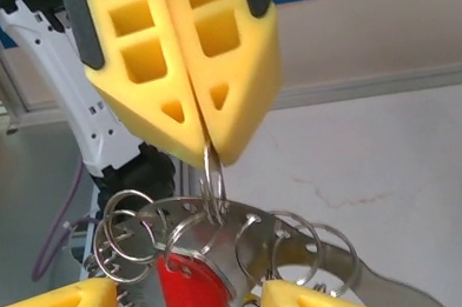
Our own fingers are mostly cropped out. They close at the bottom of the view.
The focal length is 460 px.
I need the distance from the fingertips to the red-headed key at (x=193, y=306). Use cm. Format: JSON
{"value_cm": 3}
